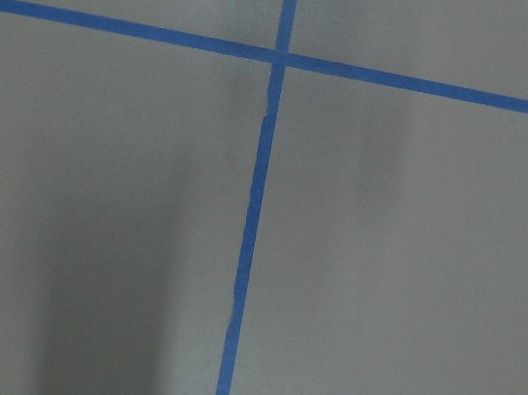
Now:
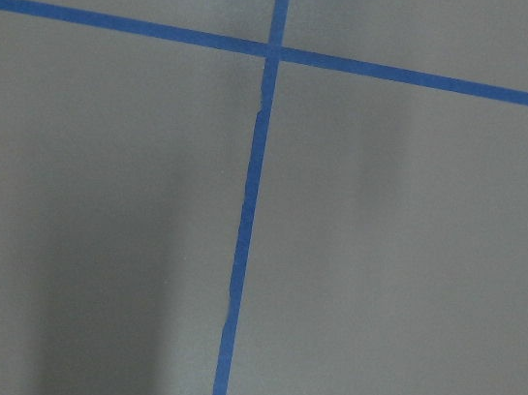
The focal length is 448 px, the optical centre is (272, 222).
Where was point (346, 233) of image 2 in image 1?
[349, 237]
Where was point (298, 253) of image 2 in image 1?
[302, 256]
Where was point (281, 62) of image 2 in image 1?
[287, 68]
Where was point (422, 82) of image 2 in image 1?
[426, 90]
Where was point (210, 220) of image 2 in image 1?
[216, 223]
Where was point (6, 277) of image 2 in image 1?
[13, 277]
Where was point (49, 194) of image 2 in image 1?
[57, 195]
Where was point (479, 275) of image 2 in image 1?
[480, 280]
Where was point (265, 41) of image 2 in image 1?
[272, 47]
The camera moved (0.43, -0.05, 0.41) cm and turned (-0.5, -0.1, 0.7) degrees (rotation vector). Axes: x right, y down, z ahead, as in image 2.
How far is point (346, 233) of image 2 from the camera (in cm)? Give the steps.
In image 1: (349, 237)
Lens distortion: small
With the camera's turn undone = (349, 237) rotated by (0.5, 0.1, -0.7) degrees = (350, 232)
Disparity in x = 350 - 346 = 4 px, too small to triangulate
Estimated depth ~ 33.9 cm
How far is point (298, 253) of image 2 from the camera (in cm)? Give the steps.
In image 1: (302, 256)
Lens distortion: small
With the camera's turn undone = (302, 256) rotated by (0.5, 0.1, -0.7) degrees = (303, 252)
Disparity in x = 303 - 298 = 5 px, too small to triangulate
Estimated depth ~ 33.6 cm
